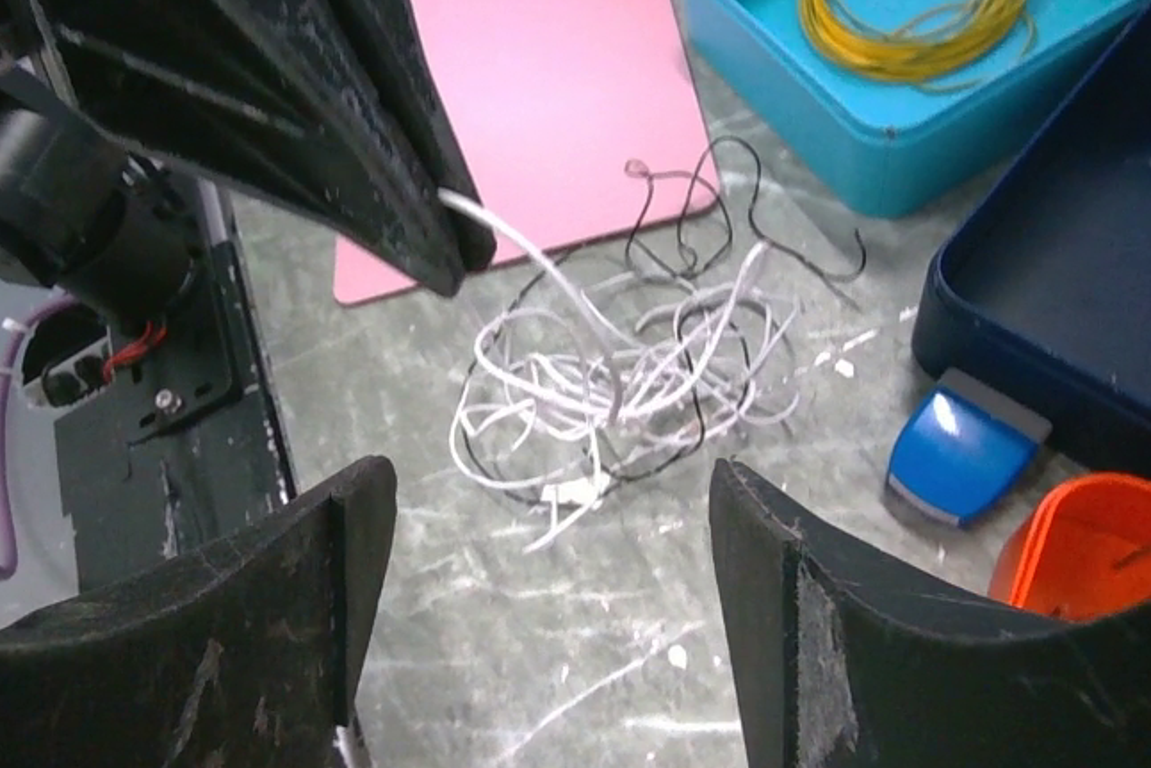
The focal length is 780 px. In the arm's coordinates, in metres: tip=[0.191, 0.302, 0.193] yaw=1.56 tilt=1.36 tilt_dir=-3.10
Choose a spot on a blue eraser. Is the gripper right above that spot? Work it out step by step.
Blue eraser: pixel (973, 437)
Spot straight below the gripper: (678, 638)
Gap right in the picture ~ 0.118 m
Gap up in the picture ~ 0.065 m
Picture right, in the arm's axes = (cos(yaw), sin(yaw)) = (cos(1.56), sin(1.56)) = (0.011, 1.000)
Picture up, in the arm's axes = (-sin(yaw), cos(yaw)) = (-1.000, 0.011)
Move = gap right * picture right + gap up * picture up = 0.118 * (0.011, 1.000) + 0.065 * (-1.000, 0.011) = (-0.064, 0.119) m
New position = tip + move = (0.191, 0.302) + (-0.064, 0.119) = (0.127, 0.421) m
Distance to move = sqrt((-0.064)**2 + 0.119**2) = 0.135 m
Lined up (within 0.02 m)? 0.135 >= 0.02, so no
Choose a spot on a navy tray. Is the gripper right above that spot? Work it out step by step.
Navy tray: pixel (1125, 285)
Spot straight below the gripper: (678, 638)
Gap right in the picture ~ 0.196 m
Gap up in the picture ~ 0.133 m
Picture right, in the arm's axes = (cos(yaw), sin(yaw)) = (cos(1.56), sin(1.56)) = (0.011, 1.000)
Picture up, in the arm's axes = (-sin(yaw), cos(yaw)) = (-1.000, 0.011)
Move = gap right * picture right + gap up * picture up = 0.196 * (0.011, 1.000) + 0.133 * (-1.000, 0.011) = (-0.131, 0.197) m
New position = tip + move = (0.191, 0.302) + (-0.131, 0.197) = (0.060, 0.499) m
Distance to move = sqrt((-0.131)**2 + 0.197**2) = 0.237 m
Lined up (within 0.02 m)? 0.237 >= 0.02, so no
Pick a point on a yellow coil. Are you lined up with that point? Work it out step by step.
Yellow coil: pixel (914, 54)
Spot straight below the gripper: (678, 638)
Gap right in the picture ~ 0.136 m
Gap up in the picture ~ 0.273 m
Picture right, in the arm's axes = (cos(yaw), sin(yaw)) = (cos(1.56), sin(1.56)) = (0.011, 1.000)
Picture up, in the arm's axes = (-sin(yaw), cos(yaw)) = (-1.000, 0.011)
Move = gap right * picture right + gap up * picture up = 0.136 * (0.011, 1.000) + 0.273 * (-1.000, 0.011) = (-0.272, 0.139) m
New position = tip + move = (0.191, 0.302) + (-0.272, 0.139) = (-0.081, 0.441) m
Distance to move = sqrt((-0.272)**2 + 0.139**2) = 0.305 m
Lined up (within 0.02 m)? 0.305 >= 0.02, so no
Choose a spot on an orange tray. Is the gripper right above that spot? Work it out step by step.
Orange tray: pixel (1125, 537)
Spot straight below the gripper: (678, 638)
Gap right in the picture ~ 0.165 m
Gap up in the picture ~ 0.028 m
Picture right, in the arm's axes = (cos(yaw), sin(yaw)) = (cos(1.56), sin(1.56)) = (0.011, 1.000)
Picture up, in the arm's axes = (-sin(yaw), cos(yaw)) = (-1.000, 0.011)
Move = gap right * picture right + gap up * picture up = 0.165 * (0.011, 1.000) + 0.028 * (-1.000, 0.011) = (-0.026, 0.165) m
New position = tip + move = (0.191, 0.302) + (-0.026, 0.165) = (0.165, 0.467) m
Distance to move = sqrt((-0.026)**2 + 0.165**2) = 0.167 m
Lined up (within 0.02 m)? 0.167 >= 0.02, so no
